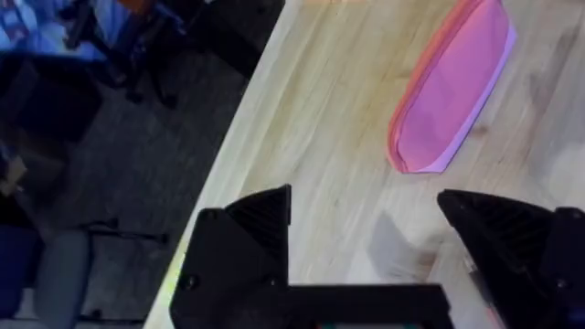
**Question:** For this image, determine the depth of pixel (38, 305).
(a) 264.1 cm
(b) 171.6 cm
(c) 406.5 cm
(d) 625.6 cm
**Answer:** b

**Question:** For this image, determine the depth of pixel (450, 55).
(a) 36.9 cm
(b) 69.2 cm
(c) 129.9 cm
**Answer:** a

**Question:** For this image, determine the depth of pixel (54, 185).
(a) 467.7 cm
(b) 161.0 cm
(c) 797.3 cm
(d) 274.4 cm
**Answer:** d

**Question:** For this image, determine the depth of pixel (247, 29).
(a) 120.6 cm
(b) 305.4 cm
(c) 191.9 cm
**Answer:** c

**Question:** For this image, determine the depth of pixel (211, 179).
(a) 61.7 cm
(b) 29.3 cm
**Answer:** a

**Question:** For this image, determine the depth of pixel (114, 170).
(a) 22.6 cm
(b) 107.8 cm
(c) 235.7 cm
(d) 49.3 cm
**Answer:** c

